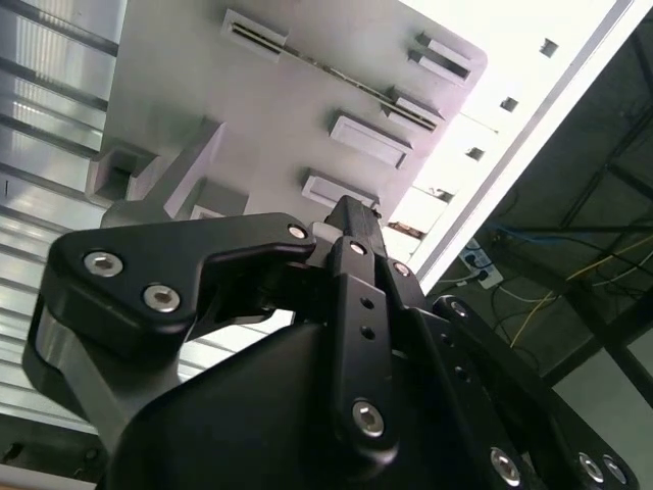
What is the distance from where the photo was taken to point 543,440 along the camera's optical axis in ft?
0.295

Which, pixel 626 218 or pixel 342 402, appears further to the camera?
pixel 626 218

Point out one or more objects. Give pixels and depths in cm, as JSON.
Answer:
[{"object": "ram", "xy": [337, 75], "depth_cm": 26.1}, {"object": "pale tray", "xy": [256, 123], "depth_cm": 27.9}]

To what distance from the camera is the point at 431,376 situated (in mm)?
86

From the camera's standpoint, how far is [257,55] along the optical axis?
0.255 metres

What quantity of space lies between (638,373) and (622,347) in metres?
0.087

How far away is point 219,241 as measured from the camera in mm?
97

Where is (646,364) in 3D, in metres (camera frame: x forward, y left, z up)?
(1.104, -0.888, -0.340)

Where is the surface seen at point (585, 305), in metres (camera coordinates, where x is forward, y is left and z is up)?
(1.317, -0.856, -0.210)

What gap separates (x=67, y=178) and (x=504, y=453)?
341 mm

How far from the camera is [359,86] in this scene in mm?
265

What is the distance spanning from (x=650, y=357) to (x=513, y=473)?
1.371 meters

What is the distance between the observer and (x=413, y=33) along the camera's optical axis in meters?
0.250

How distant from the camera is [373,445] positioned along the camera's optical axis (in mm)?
62

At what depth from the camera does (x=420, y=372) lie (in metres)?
0.091

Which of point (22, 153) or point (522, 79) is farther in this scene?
point (22, 153)

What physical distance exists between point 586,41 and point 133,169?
0.318 meters

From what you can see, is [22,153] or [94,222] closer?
[22,153]
